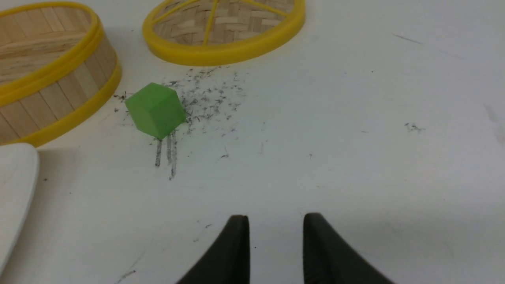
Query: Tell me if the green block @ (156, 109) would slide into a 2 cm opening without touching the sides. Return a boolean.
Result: False
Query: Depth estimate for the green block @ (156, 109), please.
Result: 31.7 cm.
